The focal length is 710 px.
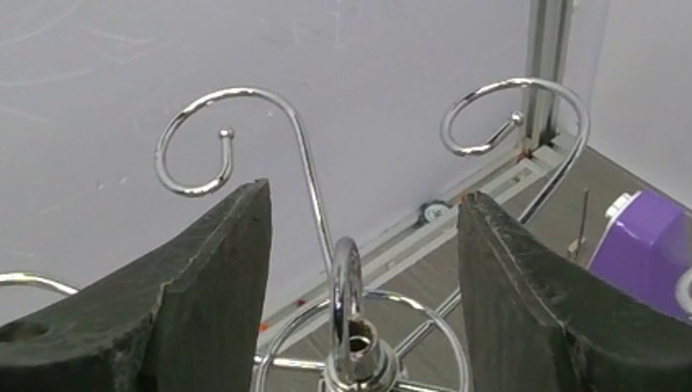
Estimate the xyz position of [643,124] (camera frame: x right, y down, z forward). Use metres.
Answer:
(0.282, -0.067, 0.654)

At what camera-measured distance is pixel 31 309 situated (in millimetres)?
504

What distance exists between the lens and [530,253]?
0.344 ft

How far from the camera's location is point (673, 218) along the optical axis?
0.38 metres

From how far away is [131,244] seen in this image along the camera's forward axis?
20.79 inches

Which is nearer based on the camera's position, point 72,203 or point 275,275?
point 72,203

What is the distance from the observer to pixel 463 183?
74.9cm

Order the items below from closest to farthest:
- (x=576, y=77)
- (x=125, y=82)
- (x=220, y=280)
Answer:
(x=220, y=280) → (x=125, y=82) → (x=576, y=77)

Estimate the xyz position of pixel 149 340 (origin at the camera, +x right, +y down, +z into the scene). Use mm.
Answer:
(-20, 15, 75)

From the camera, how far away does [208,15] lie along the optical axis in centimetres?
45.6

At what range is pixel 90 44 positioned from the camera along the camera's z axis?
419mm

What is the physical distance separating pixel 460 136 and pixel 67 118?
394 millimetres

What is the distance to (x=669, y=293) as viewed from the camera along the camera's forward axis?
0.41 metres

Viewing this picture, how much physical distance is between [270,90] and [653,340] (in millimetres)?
469

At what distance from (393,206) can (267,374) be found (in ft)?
0.72

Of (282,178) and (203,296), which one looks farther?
(282,178)

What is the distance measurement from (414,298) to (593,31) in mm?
300

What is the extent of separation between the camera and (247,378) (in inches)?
5.08

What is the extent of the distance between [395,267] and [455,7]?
0.23 meters

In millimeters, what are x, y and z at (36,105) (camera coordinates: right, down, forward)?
(-183, -54, 421)

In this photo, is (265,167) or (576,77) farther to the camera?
(576,77)

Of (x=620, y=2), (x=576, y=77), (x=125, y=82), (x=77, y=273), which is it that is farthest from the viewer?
(x=576, y=77)

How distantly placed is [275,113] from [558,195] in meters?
0.29
